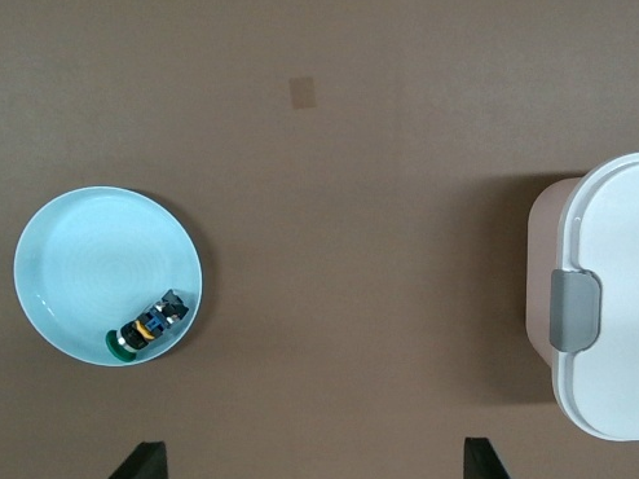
If I pad the canvas so the blue plate @ (76, 268) ends up centred, which side needs the extra padding, left or right? left
If an object sitting exactly at the photo's centre swapped places with the blue plate @ (76, 268), which way would the blue plate @ (76, 268) move, right or left? right
